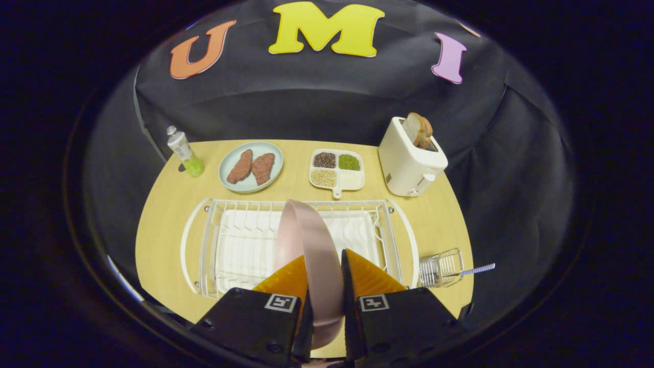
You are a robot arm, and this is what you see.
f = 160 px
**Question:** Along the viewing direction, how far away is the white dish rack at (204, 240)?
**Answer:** It's roughly 26.1 centimeters from the lens.

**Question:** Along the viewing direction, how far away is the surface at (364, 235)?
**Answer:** It's roughly 36.6 centimeters from the lens.

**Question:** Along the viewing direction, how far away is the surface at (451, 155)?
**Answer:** It's roughly 71.6 centimeters from the lens.

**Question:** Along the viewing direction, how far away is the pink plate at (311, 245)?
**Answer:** It's roughly 10.1 centimeters from the lens.

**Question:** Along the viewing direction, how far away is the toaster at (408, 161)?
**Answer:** It's roughly 35.5 centimeters from the lens.

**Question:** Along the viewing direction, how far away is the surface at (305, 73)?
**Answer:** It's roughly 39.5 centimeters from the lens.

